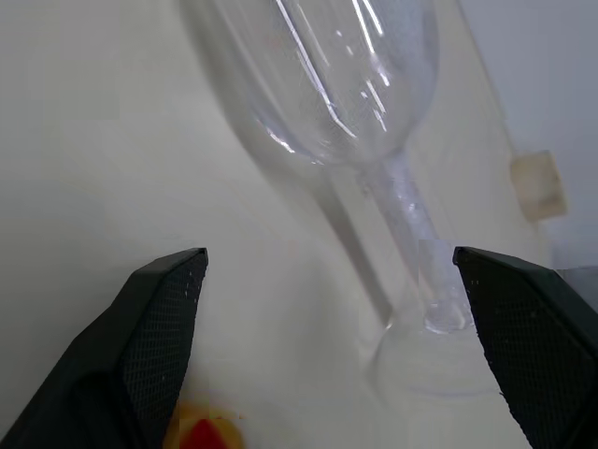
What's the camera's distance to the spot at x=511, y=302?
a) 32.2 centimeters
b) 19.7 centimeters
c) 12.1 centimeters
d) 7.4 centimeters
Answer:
d
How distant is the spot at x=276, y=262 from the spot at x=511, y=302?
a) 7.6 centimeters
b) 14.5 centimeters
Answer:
a
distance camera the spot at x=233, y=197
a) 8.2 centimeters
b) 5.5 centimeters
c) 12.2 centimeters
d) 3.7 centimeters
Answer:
c
